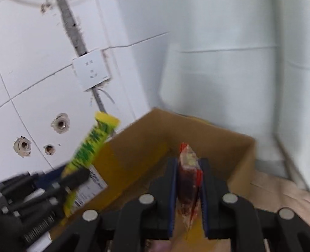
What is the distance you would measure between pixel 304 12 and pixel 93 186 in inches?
19.08

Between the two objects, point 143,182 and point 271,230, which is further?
point 143,182

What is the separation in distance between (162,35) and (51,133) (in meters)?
0.402

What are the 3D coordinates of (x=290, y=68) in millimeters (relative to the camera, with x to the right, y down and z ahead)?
(177, -76, 191)

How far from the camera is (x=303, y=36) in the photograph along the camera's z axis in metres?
0.155

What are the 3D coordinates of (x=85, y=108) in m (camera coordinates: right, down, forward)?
(-0.203, -0.048, 0.515)

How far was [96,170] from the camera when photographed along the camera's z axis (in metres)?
0.390

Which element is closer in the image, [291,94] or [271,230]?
[271,230]

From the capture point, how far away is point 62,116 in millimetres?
483

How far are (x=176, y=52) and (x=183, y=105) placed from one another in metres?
0.129

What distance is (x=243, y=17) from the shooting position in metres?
0.200

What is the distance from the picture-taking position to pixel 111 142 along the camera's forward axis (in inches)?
15.87

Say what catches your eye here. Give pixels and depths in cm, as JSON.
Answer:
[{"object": "red snack packet", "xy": [187, 176], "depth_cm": 10.2}]

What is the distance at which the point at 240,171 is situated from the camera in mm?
269

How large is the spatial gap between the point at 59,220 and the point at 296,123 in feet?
1.110

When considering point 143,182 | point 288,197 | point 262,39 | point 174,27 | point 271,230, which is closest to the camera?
point 271,230

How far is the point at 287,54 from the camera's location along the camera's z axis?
18.2 cm

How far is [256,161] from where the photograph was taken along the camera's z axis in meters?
0.406
